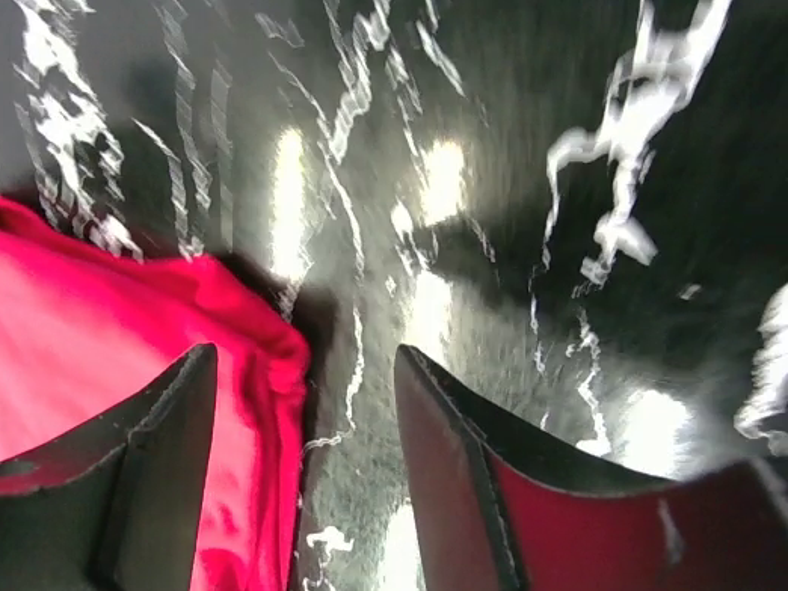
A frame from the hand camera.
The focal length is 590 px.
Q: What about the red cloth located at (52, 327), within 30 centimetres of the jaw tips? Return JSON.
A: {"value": true}
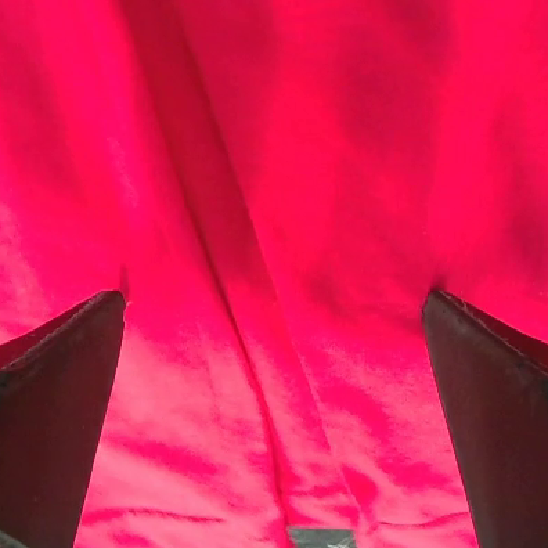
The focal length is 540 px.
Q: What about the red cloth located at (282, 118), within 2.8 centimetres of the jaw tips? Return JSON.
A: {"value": false}
